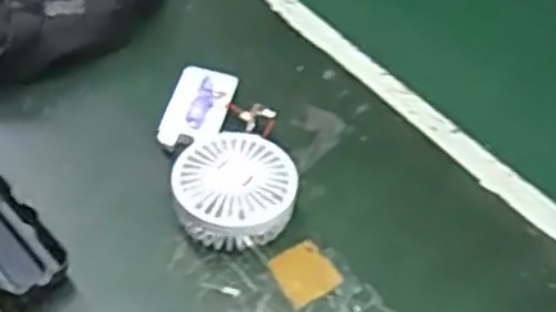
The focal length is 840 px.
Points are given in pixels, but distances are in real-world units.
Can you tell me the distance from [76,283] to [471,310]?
0.277 metres

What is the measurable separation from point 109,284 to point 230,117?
0.178 m

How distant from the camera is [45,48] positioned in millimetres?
710

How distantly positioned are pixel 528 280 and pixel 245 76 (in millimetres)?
288

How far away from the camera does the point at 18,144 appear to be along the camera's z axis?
26.79 inches

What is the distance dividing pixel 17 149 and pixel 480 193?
37.3cm

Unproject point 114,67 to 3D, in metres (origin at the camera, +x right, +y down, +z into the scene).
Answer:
(-0.146, -0.079, 0.746)

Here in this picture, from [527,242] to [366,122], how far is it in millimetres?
165

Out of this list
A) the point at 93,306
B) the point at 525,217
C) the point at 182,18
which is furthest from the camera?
the point at 182,18

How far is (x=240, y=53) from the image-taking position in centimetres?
75.5

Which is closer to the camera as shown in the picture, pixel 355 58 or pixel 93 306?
pixel 93 306

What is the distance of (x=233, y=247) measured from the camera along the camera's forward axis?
607 mm

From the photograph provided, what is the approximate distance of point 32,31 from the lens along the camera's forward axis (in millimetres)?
700

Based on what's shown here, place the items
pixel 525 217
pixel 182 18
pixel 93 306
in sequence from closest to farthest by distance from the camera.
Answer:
pixel 93 306, pixel 525 217, pixel 182 18

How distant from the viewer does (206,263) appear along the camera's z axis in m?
0.598

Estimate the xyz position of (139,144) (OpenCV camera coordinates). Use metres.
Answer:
(-0.114, -0.009, 0.686)

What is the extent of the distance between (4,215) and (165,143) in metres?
0.137

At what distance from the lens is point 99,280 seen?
1.914ft

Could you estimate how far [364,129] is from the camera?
27.81 inches

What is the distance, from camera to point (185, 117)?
68.1 centimetres

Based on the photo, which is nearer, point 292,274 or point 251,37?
point 292,274

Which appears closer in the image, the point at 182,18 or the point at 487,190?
the point at 487,190

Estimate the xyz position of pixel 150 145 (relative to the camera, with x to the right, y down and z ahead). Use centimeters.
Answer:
(-10.4, -0.8, 68.3)
